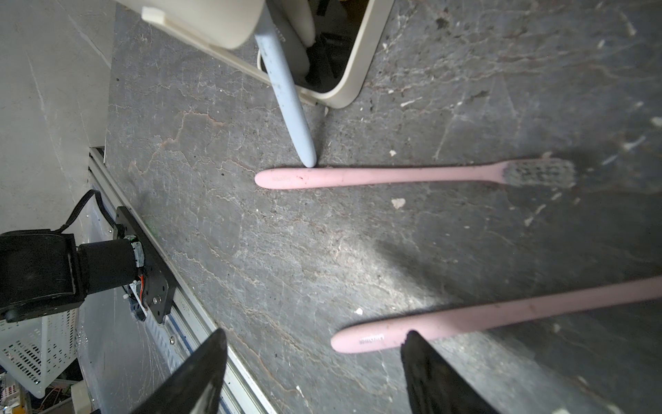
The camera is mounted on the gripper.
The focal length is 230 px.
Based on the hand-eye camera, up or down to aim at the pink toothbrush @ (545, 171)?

up

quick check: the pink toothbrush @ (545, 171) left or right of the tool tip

right

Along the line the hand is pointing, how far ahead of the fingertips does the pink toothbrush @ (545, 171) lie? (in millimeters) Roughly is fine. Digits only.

33

